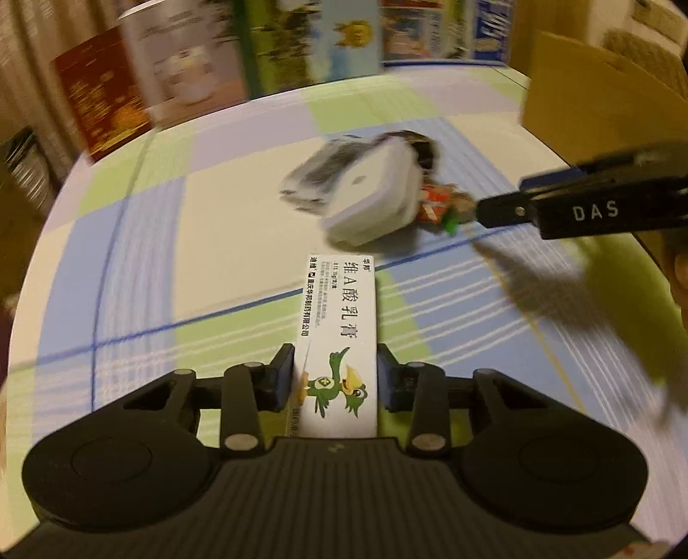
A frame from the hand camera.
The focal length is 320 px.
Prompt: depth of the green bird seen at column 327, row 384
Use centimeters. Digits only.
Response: 13.1

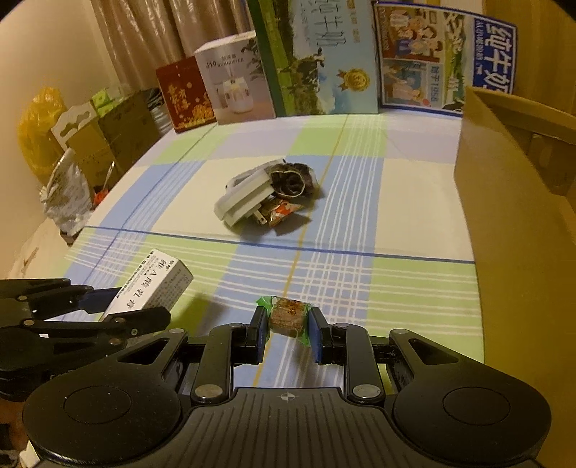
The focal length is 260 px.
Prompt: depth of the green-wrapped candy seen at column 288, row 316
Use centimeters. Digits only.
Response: 13.7

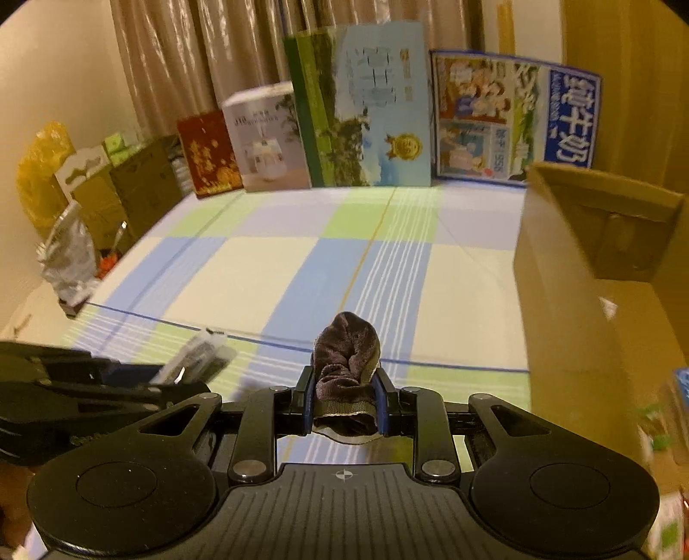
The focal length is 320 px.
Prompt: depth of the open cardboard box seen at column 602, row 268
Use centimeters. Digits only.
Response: 28.1

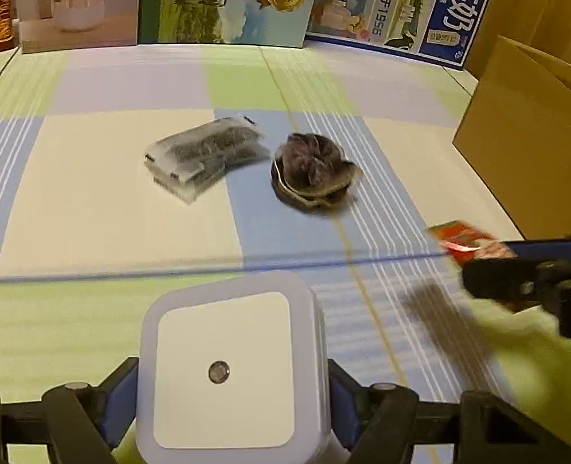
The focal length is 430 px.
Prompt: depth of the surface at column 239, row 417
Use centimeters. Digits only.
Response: 11.4

